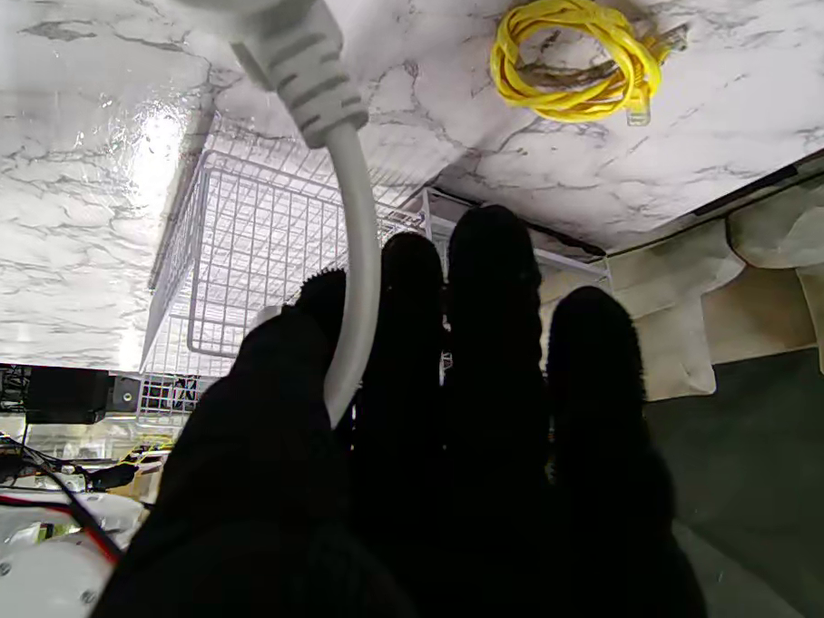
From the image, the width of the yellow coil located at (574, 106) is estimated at 0.097 m.
